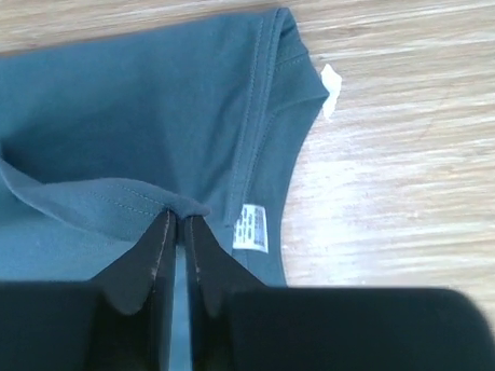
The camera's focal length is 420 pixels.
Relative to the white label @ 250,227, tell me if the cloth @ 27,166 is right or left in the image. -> Left
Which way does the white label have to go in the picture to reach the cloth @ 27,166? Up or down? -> Up
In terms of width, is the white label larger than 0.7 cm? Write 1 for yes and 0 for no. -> 1
